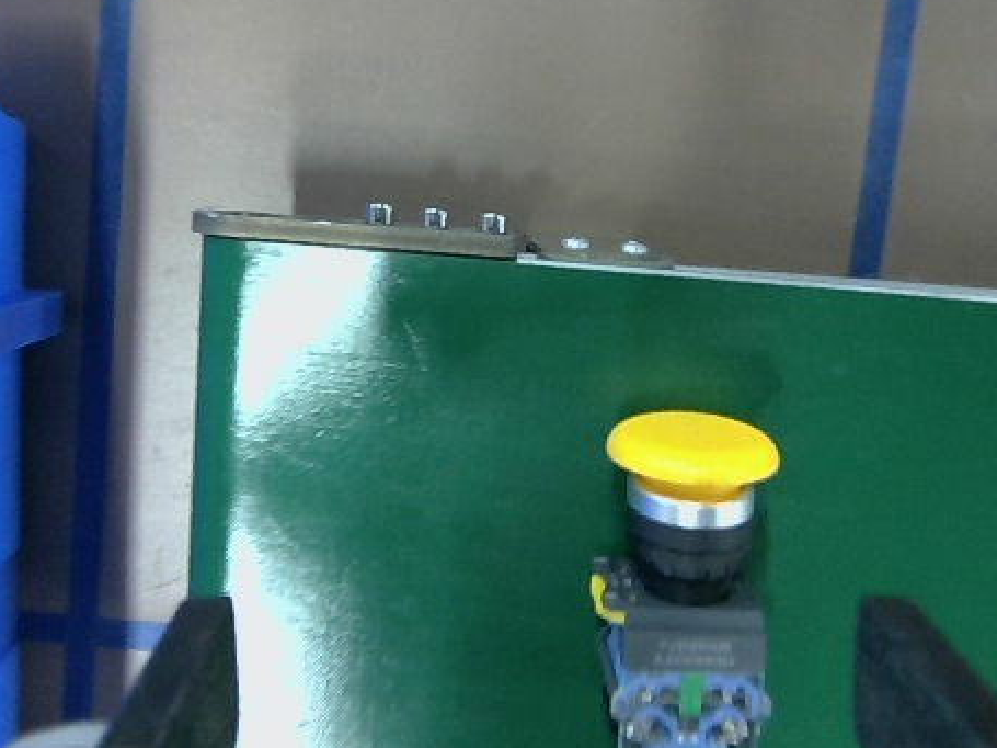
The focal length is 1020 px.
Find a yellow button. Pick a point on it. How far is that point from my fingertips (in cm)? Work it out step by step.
Where the fingertips would meet: at (555, 616), depth ≈ 16.0 cm
Yellow button: at (706, 457), depth ≈ 24.9 cm
Forward = object depth − fingertip depth = 24.9 − 16.0 = 8.9 cm
Right of the fingertips ≈ 4.4 cm
Down from the fingertips ≈ -0.7 cm
Distance = √(forward² + right² + down²) = √(8.9² + 4.4² + (-0.7)²) = 10.0 cm
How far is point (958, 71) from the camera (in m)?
0.314
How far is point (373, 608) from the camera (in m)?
0.261
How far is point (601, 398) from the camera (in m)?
0.256
